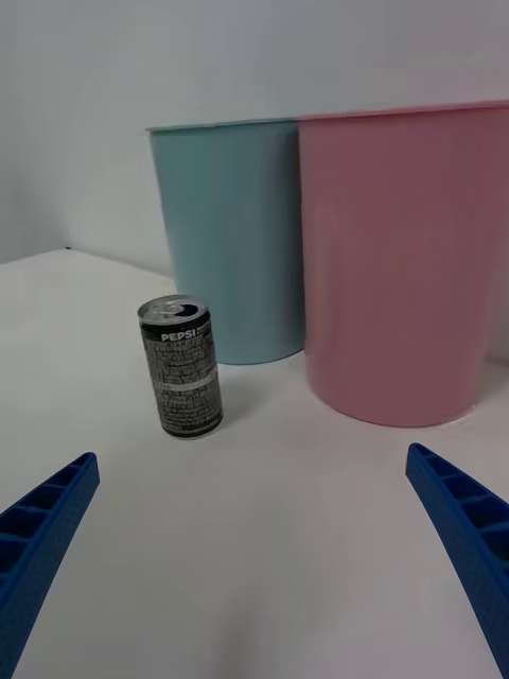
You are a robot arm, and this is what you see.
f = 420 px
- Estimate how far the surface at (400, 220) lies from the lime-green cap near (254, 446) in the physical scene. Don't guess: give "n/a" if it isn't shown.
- n/a
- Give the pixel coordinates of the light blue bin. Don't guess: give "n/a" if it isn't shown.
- (227, 239)
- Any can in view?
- Yes
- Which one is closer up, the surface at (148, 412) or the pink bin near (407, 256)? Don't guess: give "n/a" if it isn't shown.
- The pink bin near (407, 256)
